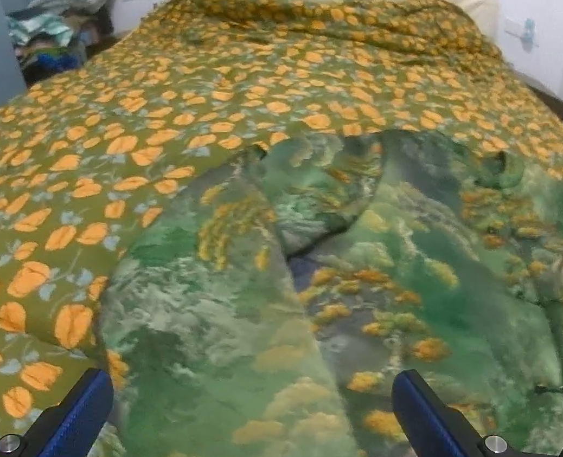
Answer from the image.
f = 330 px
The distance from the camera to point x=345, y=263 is 26.9 centimetres.
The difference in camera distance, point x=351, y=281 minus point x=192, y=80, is -42.6 centimetres.
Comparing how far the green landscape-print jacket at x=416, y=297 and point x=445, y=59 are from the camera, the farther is point x=445, y=59.
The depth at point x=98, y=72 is 84.1 centimetres.
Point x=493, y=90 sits 89.1 centimetres from the camera.
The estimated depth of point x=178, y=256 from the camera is 25.1 centimetres.
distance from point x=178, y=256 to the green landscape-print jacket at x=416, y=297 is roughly 19.2 centimetres
